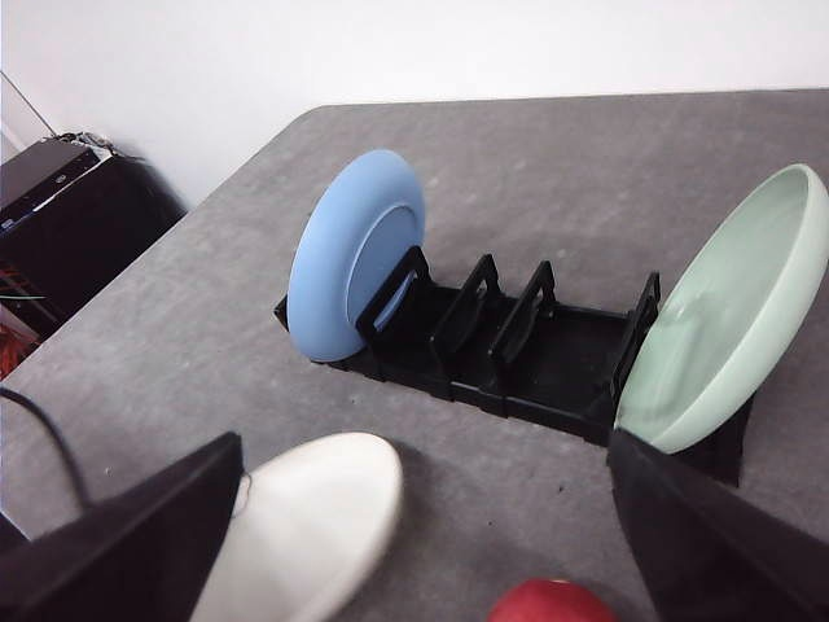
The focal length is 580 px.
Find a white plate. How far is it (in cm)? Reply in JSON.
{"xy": [312, 528], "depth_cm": 46.3}
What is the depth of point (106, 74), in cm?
143.7
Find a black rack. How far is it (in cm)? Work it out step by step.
Position in the image: (531, 357)
Endpoints: (381, 287), (632, 360)
Span in the image = sqrt((632 - 381)^2 + (360 - 287)^2) = 261 px
Real span ≈ 22.4 cm
Distance from the camera = focal length * real span / span in the image = 580 * 22.4 / 261 = 49.8 cm
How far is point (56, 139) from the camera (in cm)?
176.6
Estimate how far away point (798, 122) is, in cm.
59.6
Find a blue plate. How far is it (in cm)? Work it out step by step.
Position in the image: (367, 220)
Endpoints: (298, 348), (404, 161)
Span in the image = sqrt((404 - 298)^2 + (348 - 161)^2) = 215 px
Real span ≈ 18.2 cm
Distance from the camera = focal length * real span / span in the image = 580 * 18.2 / 215 = 49.1 cm
